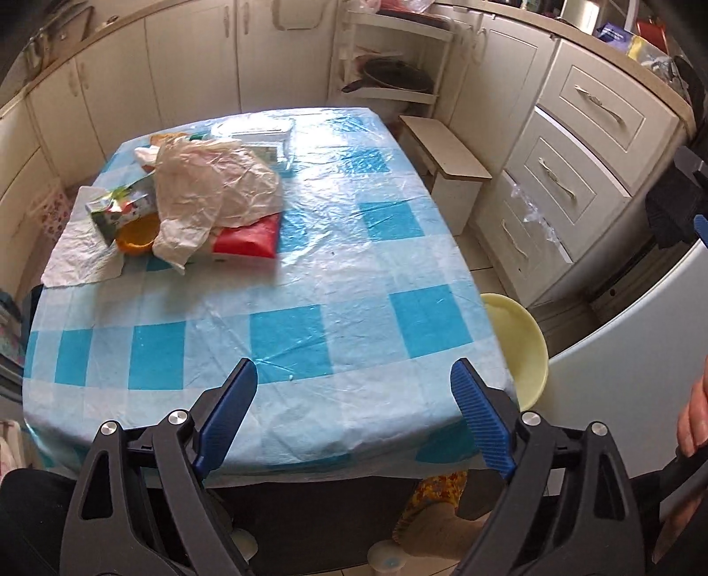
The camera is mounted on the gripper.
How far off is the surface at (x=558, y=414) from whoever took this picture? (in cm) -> Approximately 39.2 cm.
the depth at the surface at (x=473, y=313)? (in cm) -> Approximately 21.5 cm.
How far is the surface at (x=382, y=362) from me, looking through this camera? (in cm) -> Approximately 18.8 cm.
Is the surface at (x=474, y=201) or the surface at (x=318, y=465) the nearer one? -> The surface at (x=318, y=465).
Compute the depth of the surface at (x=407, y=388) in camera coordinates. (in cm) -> Approximately 17.7 cm.
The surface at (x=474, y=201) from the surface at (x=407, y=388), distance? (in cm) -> Approximately 76.8 cm.
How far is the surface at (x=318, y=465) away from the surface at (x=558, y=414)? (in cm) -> Approximately 52.5 cm.
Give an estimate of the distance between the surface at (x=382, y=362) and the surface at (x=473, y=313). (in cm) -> Approximately 9.1 cm.
